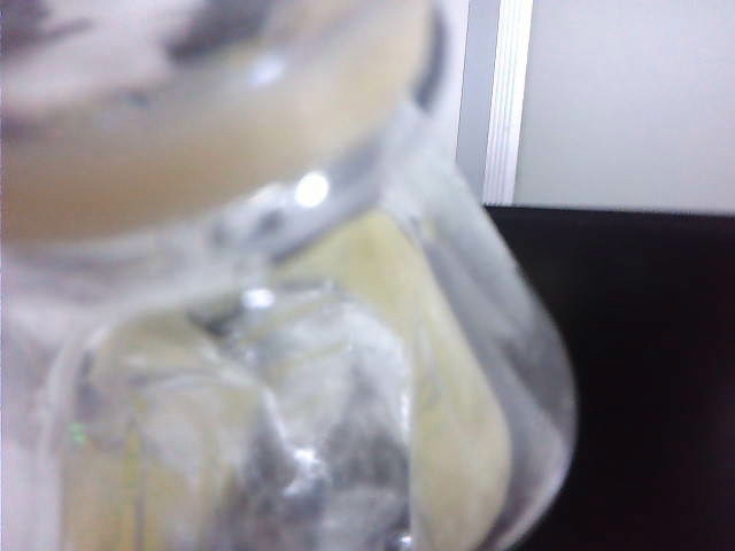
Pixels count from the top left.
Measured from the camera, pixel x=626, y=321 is 8 inches away.
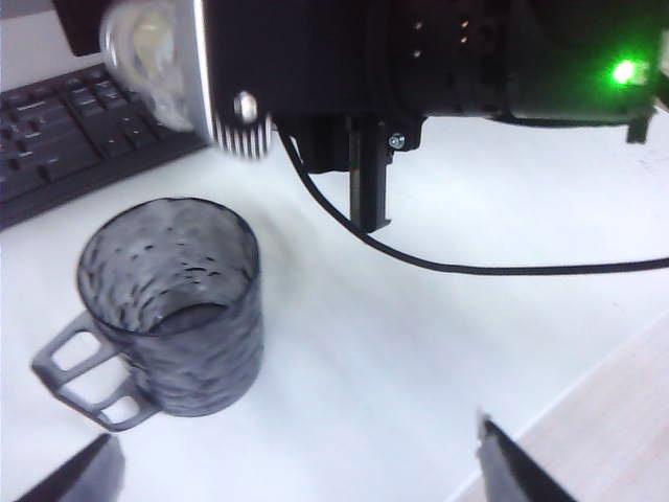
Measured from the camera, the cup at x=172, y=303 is 12 inches away.
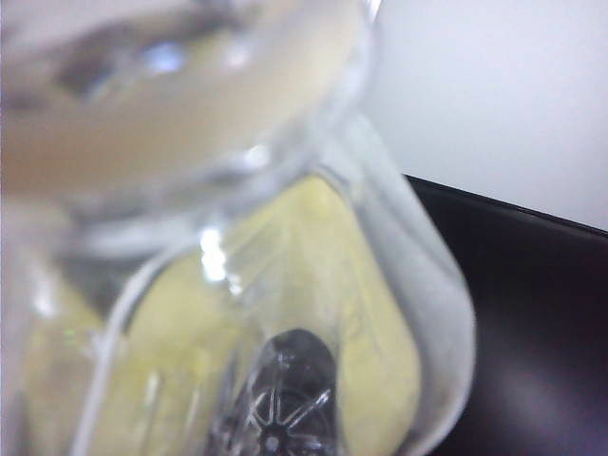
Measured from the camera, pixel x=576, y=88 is 12 inches away.
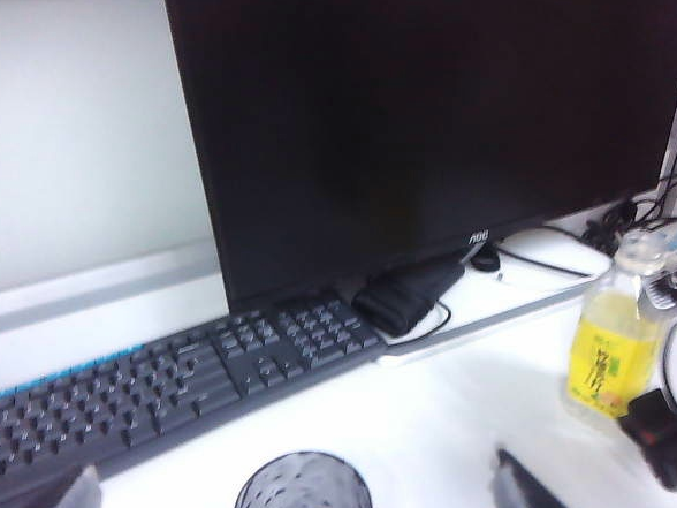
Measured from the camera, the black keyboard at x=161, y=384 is 19 inches away.
